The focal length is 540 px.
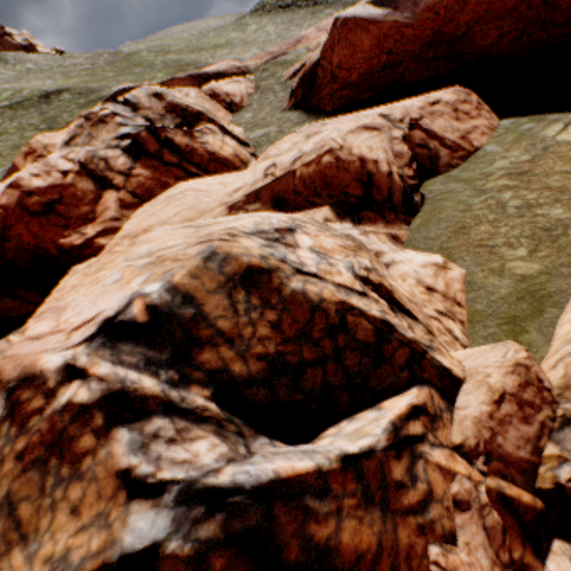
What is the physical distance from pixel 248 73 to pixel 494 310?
41.3 m

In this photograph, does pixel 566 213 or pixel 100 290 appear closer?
pixel 100 290

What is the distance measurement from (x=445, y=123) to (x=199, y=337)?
21.6 meters

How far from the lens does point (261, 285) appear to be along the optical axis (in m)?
10.0

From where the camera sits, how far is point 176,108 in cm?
3249

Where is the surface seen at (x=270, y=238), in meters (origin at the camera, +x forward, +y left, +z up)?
(11.31, 0.26, 0.95)

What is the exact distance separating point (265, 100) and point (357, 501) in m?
41.0

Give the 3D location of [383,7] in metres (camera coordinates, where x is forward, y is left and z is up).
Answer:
(34.30, -6.31, 17.43)

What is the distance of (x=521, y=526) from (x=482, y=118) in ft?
77.8

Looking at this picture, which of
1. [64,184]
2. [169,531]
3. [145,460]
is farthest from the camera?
[64,184]

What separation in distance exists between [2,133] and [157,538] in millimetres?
56482

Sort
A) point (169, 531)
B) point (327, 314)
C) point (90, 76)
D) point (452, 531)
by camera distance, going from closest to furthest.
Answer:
1. point (169, 531)
2. point (452, 531)
3. point (327, 314)
4. point (90, 76)

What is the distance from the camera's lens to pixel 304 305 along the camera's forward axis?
9.98 m

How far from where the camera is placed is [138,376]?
8629 mm

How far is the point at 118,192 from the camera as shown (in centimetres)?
2689

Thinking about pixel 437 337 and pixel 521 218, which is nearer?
pixel 437 337

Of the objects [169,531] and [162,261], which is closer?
[169,531]

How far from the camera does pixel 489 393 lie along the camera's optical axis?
10.0 m

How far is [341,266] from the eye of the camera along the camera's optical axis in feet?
37.0

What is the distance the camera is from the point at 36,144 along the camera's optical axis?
3890 cm

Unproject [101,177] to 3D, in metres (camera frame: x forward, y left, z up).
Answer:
(27.47, 8.78, 5.18)

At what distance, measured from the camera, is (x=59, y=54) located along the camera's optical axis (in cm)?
7870

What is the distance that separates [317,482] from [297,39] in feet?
183
